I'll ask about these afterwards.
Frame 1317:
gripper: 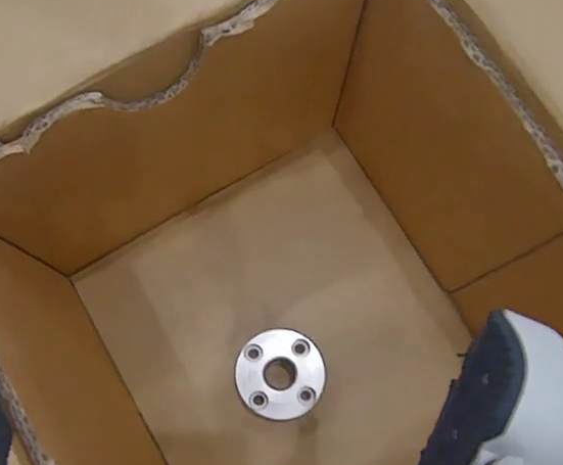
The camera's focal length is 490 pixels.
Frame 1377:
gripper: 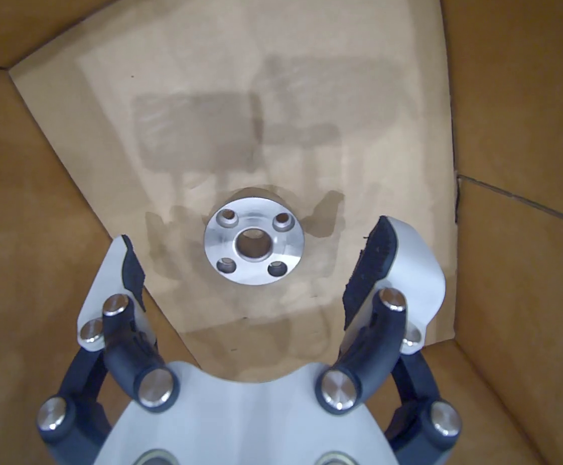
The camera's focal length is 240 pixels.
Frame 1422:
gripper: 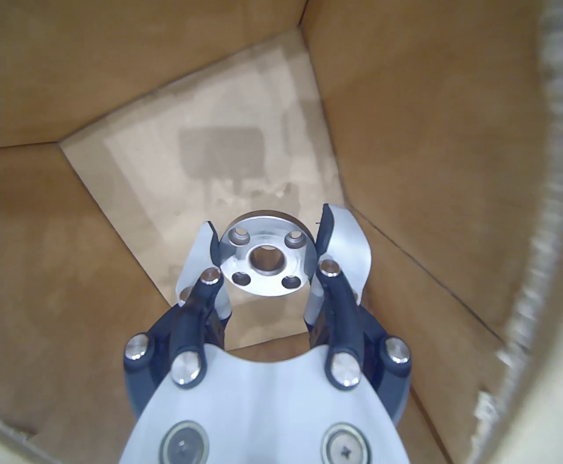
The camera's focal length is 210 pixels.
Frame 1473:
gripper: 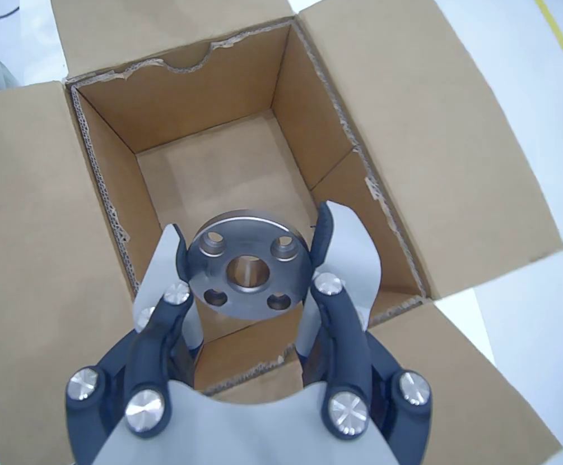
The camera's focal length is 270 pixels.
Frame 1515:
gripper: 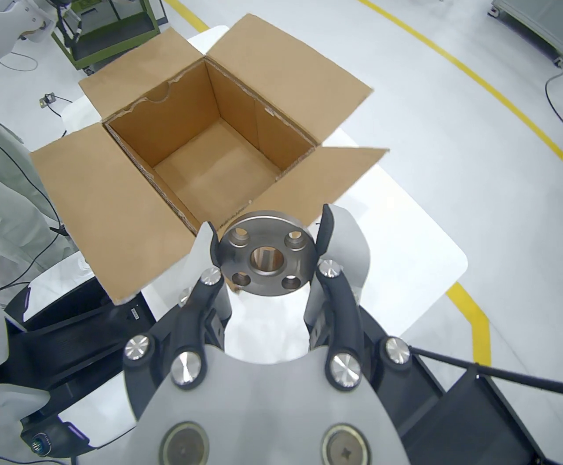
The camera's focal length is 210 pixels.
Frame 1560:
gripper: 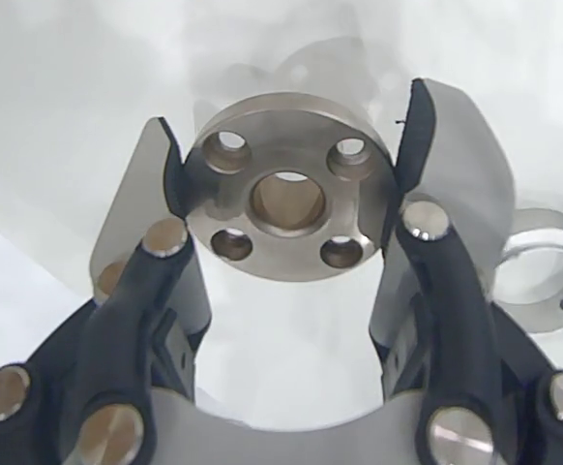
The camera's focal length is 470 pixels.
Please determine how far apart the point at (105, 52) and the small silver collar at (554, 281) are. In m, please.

0.18 metres.

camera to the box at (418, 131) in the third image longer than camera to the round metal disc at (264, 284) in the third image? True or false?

False.

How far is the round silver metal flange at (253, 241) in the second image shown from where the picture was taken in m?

0.14 metres.

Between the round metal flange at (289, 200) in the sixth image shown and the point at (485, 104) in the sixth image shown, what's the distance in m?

0.08 metres.

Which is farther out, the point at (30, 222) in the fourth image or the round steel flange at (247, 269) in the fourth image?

The point at (30, 222) in the fourth image.

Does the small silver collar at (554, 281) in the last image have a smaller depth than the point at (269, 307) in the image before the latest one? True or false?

True.

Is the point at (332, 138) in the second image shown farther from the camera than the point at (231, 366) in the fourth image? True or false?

False.

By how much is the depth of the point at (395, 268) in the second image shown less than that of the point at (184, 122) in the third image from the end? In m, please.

0.25 metres.

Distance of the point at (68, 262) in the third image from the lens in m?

0.15 metres.

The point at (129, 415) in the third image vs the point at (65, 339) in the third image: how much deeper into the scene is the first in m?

0.02 metres.

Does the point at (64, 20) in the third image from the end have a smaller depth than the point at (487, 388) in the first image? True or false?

False.

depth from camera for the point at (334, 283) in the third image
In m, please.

0.08 metres.

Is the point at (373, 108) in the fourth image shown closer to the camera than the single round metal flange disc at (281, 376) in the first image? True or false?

True.

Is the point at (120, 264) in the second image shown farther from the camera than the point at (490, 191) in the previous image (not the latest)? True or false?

False.

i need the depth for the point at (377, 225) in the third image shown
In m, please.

0.15 metres.

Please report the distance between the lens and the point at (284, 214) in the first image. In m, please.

0.34 metres.

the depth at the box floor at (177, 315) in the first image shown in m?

0.32 metres.

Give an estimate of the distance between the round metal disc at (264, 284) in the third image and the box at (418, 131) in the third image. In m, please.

0.10 metres.

